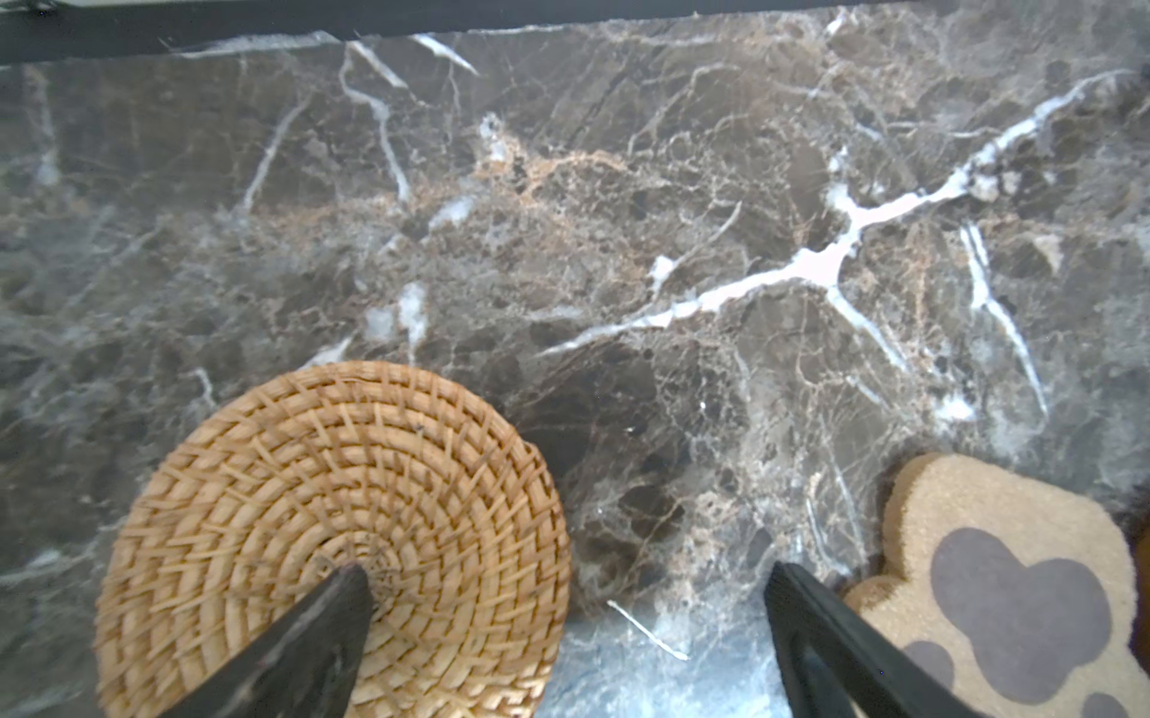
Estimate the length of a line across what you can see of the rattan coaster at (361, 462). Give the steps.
Actual size ~ 10.4 cm
Edges: (117, 539), (568, 539)
Size in the image = 568 - 117 = 451 px
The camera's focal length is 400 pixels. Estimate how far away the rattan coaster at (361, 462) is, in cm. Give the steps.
Depth = focal length * actual size / size in the image = 400 * 10.4 / 451 = 9.2 cm
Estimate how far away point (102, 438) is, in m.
0.098
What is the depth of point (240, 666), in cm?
6.4
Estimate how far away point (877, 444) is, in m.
0.132
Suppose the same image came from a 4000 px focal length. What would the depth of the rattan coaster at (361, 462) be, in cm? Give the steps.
Depth = focal length * actual size / size in the image = 4000 * 10.4 / 451 = 92.2 cm
